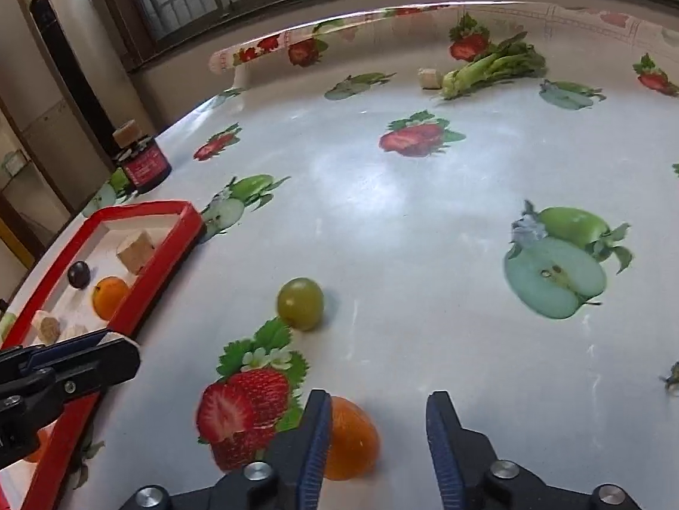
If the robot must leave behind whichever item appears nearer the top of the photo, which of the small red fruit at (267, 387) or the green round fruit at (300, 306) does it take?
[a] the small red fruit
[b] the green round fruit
[a]
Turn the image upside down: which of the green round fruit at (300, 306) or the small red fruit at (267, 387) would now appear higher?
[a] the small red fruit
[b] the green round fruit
[a]
